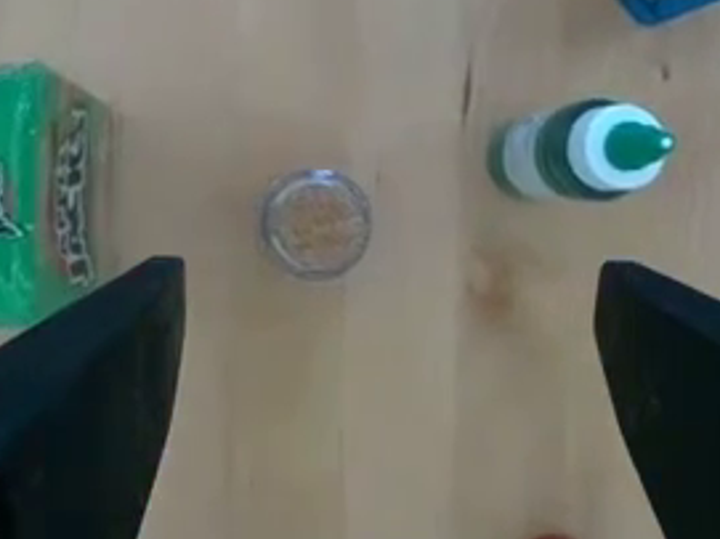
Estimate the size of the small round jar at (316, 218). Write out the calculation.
Actual size: about 3.8 cm
Edge pixels: (316, 171), (316, 280)
Apparent size = 280 - 171 = 109 px
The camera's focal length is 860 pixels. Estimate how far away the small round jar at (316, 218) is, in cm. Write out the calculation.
Distance from the camera = focal length * actual size / apparent size = 860 * 3.8 / 109 = 30.0 cm
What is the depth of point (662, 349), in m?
0.09
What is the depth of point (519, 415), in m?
0.36
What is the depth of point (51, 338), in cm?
8.0
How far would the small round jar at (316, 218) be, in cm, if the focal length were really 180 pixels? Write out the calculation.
Distance from the camera = focal length * actual size / apparent size = 180 * 3.8 / 109 = 6.3 cm
